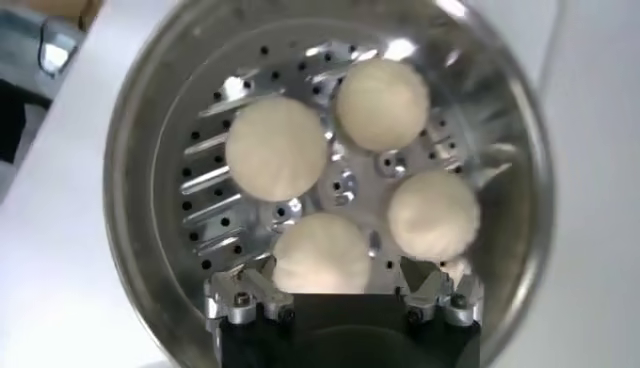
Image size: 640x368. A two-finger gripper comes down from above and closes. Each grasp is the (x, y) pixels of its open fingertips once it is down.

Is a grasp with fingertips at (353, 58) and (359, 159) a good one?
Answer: Yes

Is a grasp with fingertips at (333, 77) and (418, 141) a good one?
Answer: Yes

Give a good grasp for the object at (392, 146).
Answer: [[340, 66], [412, 151]]

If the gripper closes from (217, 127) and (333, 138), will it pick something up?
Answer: Yes

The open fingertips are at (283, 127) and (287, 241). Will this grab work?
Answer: No

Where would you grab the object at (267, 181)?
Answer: [[216, 130], [334, 172]]

